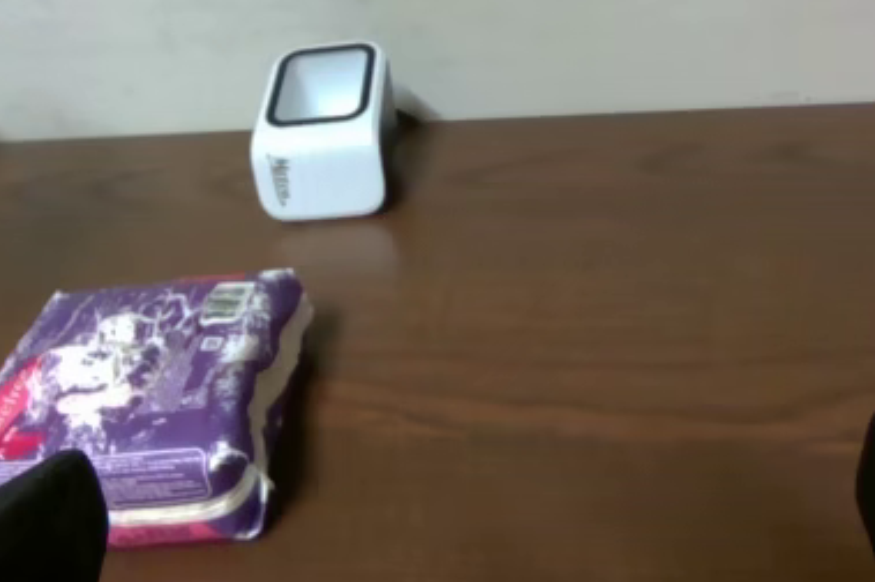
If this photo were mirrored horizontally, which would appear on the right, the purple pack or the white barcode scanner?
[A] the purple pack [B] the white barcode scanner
[A] the purple pack
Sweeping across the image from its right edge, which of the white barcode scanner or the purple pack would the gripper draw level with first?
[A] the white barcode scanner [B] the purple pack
[A] the white barcode scanner
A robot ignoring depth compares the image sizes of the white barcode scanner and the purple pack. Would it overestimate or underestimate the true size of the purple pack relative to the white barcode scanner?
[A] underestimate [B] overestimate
[B] overestimate
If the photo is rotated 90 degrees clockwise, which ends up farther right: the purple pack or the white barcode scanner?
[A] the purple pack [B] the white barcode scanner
[B] the white barcode scanner
